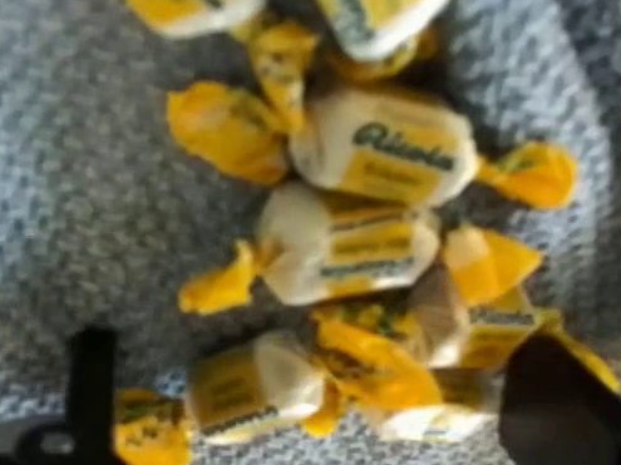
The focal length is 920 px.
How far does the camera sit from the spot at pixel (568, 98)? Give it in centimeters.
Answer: 13.6 cm from the camera.
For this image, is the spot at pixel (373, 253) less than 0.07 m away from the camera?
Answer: nope
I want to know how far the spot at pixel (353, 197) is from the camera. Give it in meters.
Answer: I'd estimate 0.133 m.
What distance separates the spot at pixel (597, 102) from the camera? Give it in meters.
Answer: Roughly 0.143 m from the viewpoint.
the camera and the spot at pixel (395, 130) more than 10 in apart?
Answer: nope
